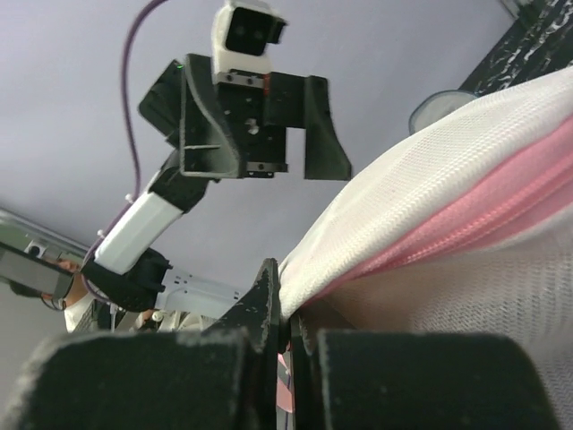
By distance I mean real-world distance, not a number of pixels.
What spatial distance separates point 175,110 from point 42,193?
63.3 centimetres

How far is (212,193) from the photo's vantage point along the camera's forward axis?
861 mm

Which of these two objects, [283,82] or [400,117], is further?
[400,117]

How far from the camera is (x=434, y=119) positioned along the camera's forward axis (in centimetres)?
60.5

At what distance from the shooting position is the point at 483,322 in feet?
0.386

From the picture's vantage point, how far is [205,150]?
0.959 ft

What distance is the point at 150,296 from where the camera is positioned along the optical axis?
0.545 m

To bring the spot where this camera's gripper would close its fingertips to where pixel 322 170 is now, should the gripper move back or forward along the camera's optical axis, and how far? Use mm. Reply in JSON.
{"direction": "forward", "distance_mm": 167}

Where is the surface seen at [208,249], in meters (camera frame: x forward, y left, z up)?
(0.934, 0.218, -0.081)

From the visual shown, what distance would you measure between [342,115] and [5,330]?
1534mm

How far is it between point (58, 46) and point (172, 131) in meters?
0.484

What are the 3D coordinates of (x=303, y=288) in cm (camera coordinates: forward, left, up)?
(9.6, -0.4, -1.9)

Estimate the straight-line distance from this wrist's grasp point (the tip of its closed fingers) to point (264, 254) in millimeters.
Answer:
825

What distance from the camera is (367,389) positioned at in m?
0.031

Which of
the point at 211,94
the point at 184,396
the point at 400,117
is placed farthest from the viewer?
the point at 400,117

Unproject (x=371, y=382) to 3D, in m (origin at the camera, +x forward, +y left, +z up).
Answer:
(0.031, -0.007, -0.014)

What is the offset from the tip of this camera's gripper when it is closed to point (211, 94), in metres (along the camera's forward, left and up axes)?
(0.134, 0.062, 0.120)

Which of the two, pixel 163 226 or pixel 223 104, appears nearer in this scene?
pixel 223 104

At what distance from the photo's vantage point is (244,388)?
0.039 metres

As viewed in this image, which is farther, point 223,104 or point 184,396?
point 223,104

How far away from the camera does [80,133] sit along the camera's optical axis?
75.6 centimetres

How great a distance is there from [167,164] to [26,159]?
0.565 m

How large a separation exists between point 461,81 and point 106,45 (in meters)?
0.748

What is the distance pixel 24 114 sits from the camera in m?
0.721

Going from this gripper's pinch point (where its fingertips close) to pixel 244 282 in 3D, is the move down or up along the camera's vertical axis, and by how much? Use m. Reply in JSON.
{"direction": "down", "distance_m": 0.162}

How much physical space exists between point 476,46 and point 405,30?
0.177 meters

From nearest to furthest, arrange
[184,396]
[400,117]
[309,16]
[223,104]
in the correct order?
[184,396], [223,104], [309,16], [400,117]
